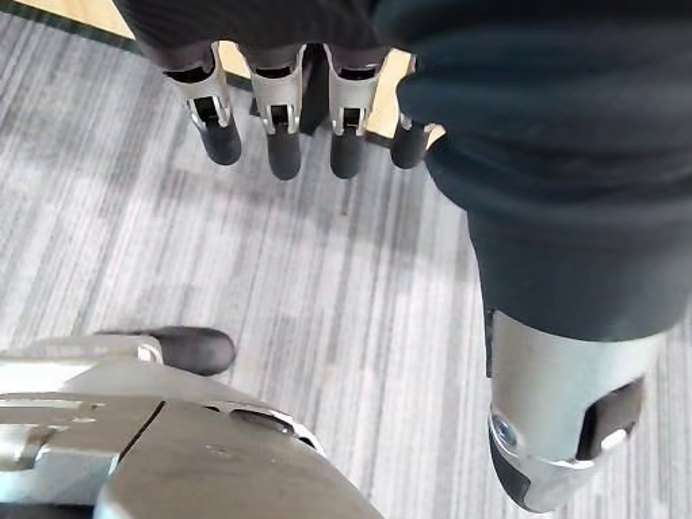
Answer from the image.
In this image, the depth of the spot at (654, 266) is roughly 63 mm.
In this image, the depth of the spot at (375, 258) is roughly 669 mm.
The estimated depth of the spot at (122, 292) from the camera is 539 mm.
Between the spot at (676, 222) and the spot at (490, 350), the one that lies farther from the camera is the spot at (490, 350).
